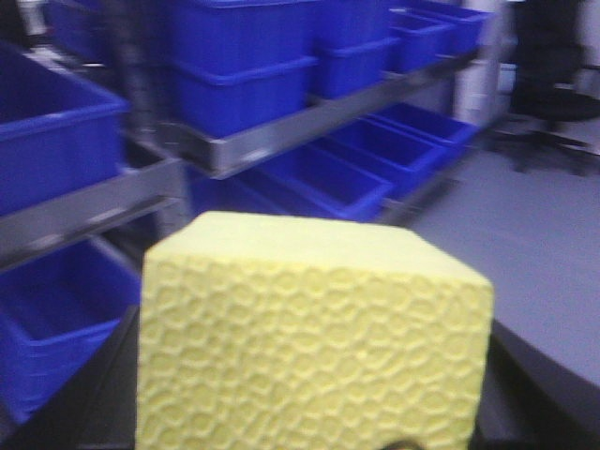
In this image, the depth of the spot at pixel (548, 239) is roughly 264.0 centimeters.
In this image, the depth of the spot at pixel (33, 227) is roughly 81.5 centimeters.
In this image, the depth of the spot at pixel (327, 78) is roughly 133.9 centimeters.
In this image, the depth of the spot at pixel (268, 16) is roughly 111.7 centimeters.
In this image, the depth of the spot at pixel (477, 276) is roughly 8.5 centimeters.
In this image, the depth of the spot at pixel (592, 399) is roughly 7.5 centimeters.
